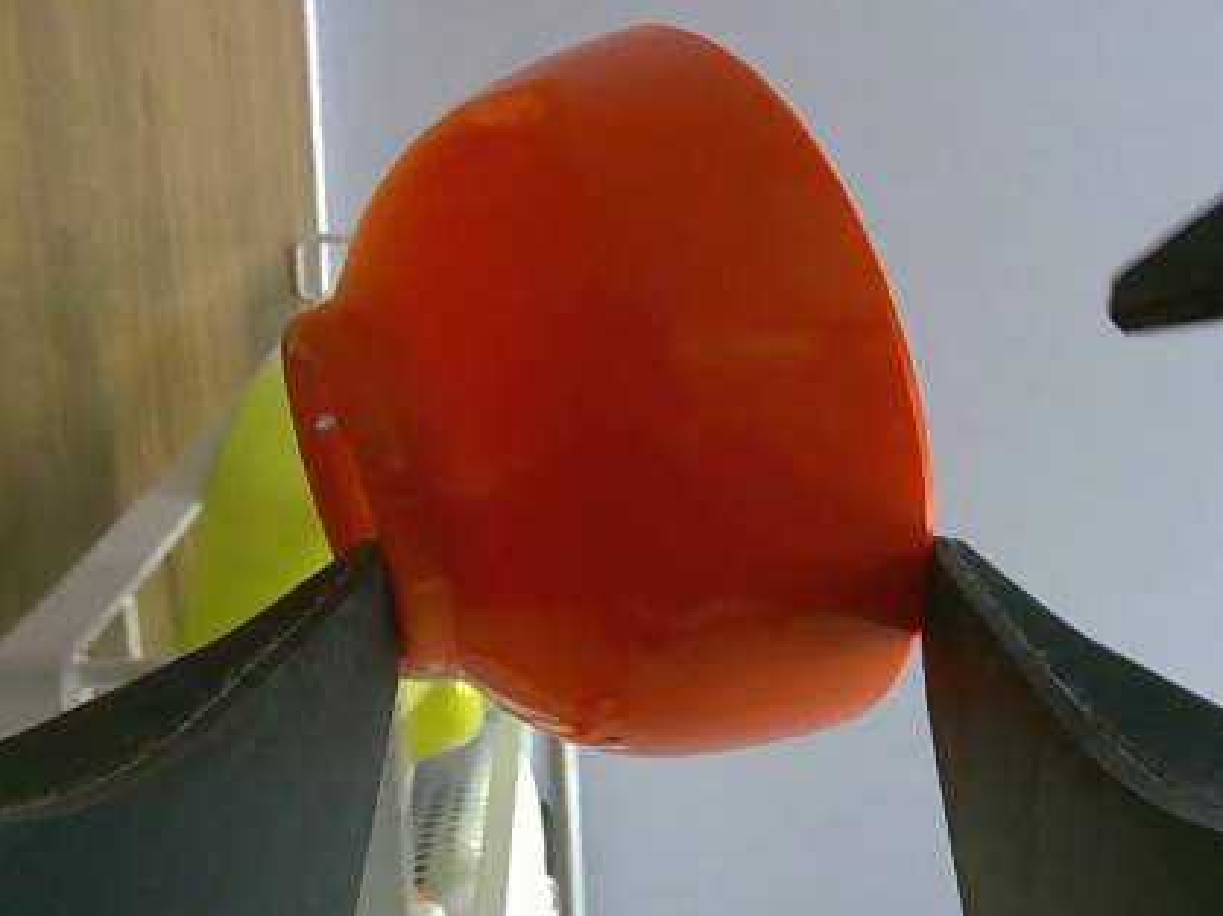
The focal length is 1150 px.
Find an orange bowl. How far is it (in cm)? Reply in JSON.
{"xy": [604, 376], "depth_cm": 13.1}
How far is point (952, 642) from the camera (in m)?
0.125
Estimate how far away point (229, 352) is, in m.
0.458
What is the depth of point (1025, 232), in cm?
69.3
